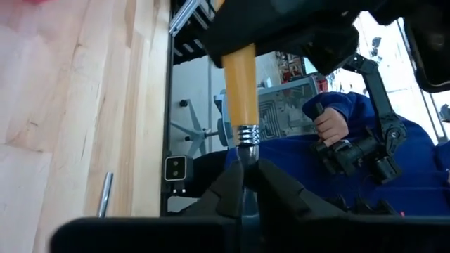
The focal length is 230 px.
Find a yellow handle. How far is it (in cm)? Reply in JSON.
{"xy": [238, 62], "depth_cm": 10.5}
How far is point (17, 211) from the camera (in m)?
0.222
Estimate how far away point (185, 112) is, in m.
2.061
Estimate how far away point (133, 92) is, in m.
0.391
